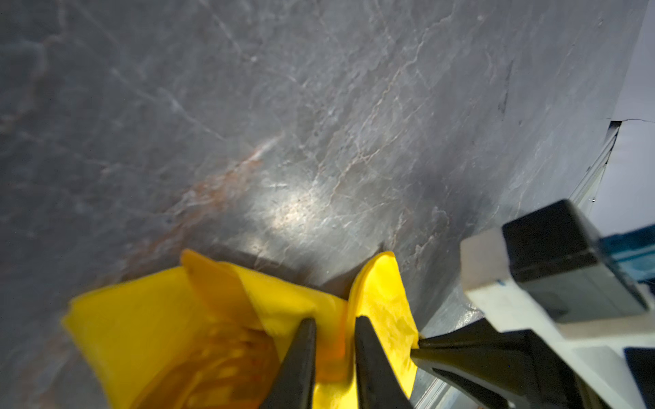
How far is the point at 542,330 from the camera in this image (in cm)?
8.9

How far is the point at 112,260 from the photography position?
2.42 inches

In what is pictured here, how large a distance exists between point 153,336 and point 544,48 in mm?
264

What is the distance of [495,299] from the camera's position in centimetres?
8.9

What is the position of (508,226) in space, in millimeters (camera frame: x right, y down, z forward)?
(75, 10, 97)

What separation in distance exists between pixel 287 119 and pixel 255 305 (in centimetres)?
5.9

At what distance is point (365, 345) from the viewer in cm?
7.5

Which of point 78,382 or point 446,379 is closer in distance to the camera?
point 78,382

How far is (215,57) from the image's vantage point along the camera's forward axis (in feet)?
0.199

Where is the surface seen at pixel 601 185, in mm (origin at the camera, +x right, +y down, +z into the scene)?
(574, -31, 487)

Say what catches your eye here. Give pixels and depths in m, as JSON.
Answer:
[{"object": "orange utensils", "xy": [220, 358], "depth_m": 0.078}]

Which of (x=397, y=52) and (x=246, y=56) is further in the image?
(x=397, y=52)

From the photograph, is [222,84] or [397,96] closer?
[222,84]

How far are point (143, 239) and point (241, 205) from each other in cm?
2.7

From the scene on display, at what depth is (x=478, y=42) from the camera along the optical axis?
119 mm

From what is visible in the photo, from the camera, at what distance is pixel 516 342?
13.3cm

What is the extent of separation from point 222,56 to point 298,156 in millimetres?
34

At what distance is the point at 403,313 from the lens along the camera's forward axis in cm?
14.8
